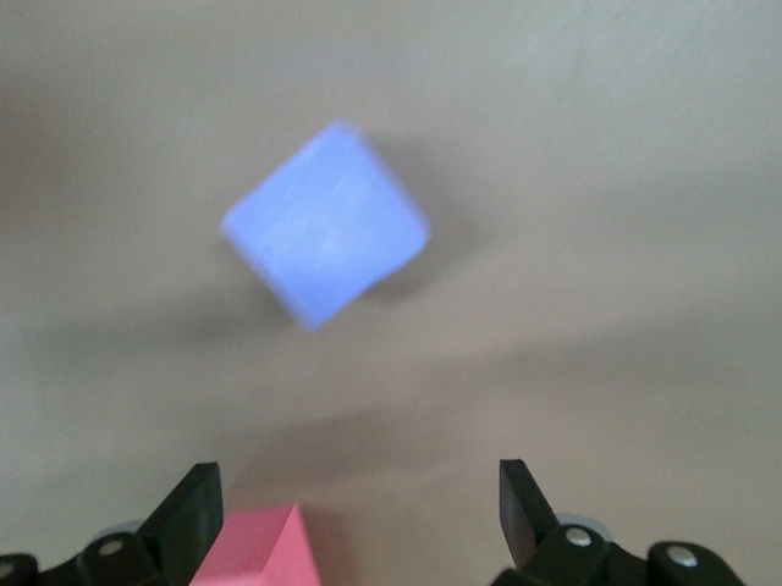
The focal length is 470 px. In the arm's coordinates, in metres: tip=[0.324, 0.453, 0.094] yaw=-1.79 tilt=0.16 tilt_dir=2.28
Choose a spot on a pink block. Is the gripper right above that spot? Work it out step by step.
Pink block: at (262, 546)
Going straight down, the gripper lands at: (389, 359)
Error right in the picture ≈ -0.067 m
Error up in the picture ≈ -0.094 m
Picture right, in the arm's axes = (cos(yaw), sin(yaw)) = (cos(-1.79), sin(-1.79)) = (-0.217, -0.976)
Picture up, in the arm's axes = (-sin(yaw), cos(yaw)) = (0.976, -0.217)
Move = error right · picture right + error up · picture up = -0.067 · (-0.217, -0.976) + (-0.094) · (0.976, -0.217) = (-0.077, 0.086) m
Goal = tip + move = (0.324, 0.453) + (-0.077, 0.086) = (0.247, 0.539) m
Length of the move = √((-0.077)² + 0.086²) = 0.115 m
Lined up (within 0.02 m)? 0.115 ≥ 0.02, so no
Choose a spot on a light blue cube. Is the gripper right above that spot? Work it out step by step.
Light blue cube: at (332, 222)
Going straight down, the gripper lands at: (389, 359)
Error right in the picture ≈ -0.015 m
Error up in the picture ≈ 0.081 m
Picture right, in the arm's axes = (cos(yaw), sin(yaw)) = (cos(-1.79), sin(-1.79)) = (-0.217, -0.976)
Picture up, in the arm's axes = (-sin(yaw), cos(yaw)) = (0.976, -0.217)
Move = error right · picture right + error up · picture up = -0.015 · (-0.217, -0.976) + 0.081 · (0.976, -0.217) = (0.082, -0.003) m
Goal = tip + move = (0.324, 0.453) + (0.082, -0.003) = (0.406, 0.450) m
Length of the move = √(0.082² + (-0.003)²) = 0.082 m
Lined up (within 0.02 m)? 0.082 ≥ 0.02, so no
